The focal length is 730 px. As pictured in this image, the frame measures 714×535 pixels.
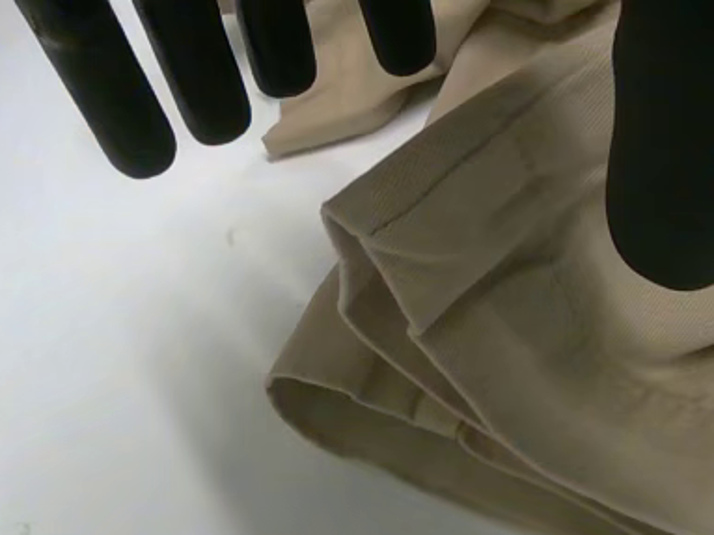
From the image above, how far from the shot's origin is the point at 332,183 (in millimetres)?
259

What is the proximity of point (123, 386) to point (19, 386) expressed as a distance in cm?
4.3

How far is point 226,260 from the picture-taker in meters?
0.26

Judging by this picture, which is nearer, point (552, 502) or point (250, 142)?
point (552, 502)

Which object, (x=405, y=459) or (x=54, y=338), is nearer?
(x=405, y=459)

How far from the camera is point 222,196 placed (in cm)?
28.3

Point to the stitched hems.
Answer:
(519, 409)

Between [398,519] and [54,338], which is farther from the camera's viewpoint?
[54,338]

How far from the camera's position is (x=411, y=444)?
179 mm

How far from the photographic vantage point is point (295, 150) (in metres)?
0.28

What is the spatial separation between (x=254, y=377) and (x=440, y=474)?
6.7cm

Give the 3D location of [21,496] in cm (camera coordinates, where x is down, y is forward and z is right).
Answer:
(6.6, 21.6, -9.7)

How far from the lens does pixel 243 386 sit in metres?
0.21

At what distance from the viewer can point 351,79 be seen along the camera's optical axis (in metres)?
0.27

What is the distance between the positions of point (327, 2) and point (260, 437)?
0.17 m

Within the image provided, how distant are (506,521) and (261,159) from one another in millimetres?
175

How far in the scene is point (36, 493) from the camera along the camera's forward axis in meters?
0.21

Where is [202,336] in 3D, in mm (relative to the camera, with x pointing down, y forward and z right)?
(22, 235, -49)
